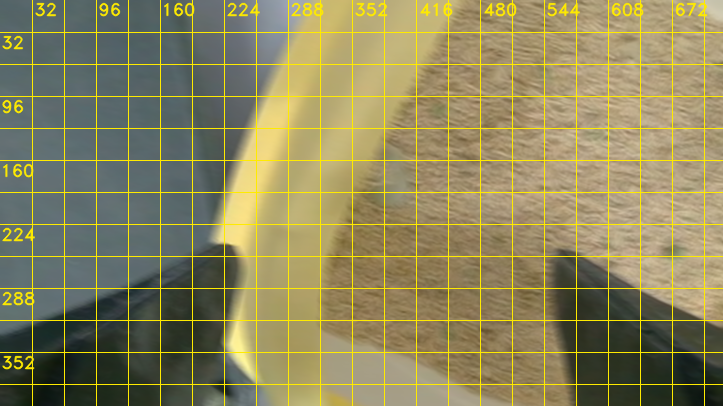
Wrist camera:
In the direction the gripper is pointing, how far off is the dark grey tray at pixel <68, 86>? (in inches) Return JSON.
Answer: {"value_in": 4.9}
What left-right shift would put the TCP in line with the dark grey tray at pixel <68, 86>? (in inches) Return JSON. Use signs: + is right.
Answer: {"right_in": -6.5}
